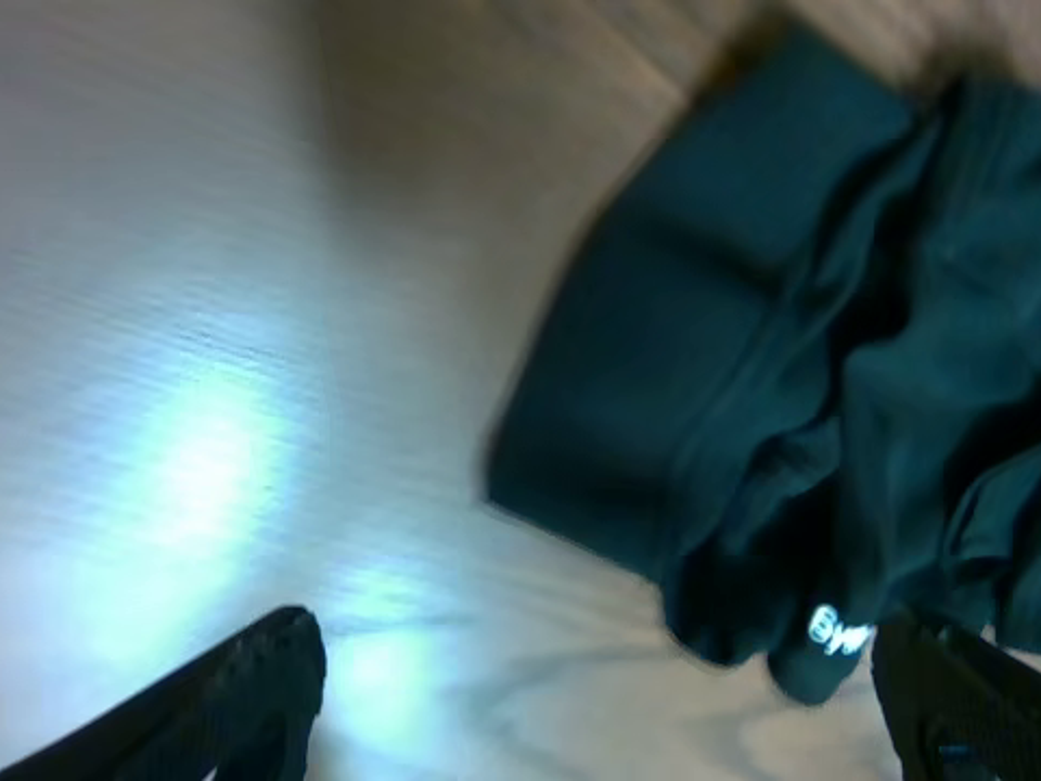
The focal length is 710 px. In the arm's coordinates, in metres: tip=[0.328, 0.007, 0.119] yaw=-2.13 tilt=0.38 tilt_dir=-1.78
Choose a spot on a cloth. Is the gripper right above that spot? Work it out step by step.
Cloth: pixel (879, 402)
Where the gripper would land: (444, 366)
Gap right in the image: about 0.136 m
Gap up in the image: about -0.015 m
Image right, in the arm's axes = (cos(yaw), sin(yaw)) = (cos(-2.13), sin(-2.13)) = (-0.531, -0.848)
Image up, in the arm's axes = (-sin(yaw), cos(yaw)) = (0.848, -0.531)
Move = gap right * image right + gap up * image up = 0.136 * (-0.531, -0.848) + (-0.015) * (0.848, -0.531) = (-0.085, -0.107) m
Target = tip + move = (0.328, 0.007) + (-0.085, -0.107) = (0.243, -0.100) m
Length of the move = sqrt((-0.085)^2 + (-0.107)^2) = 0.137 m
Lined up (within 0.02 m)? 0.137 >= 0.02, so no
